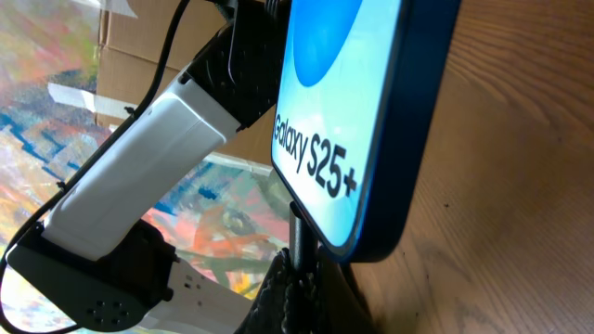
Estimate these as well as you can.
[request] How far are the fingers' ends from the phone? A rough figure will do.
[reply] Approximately 3 inches.
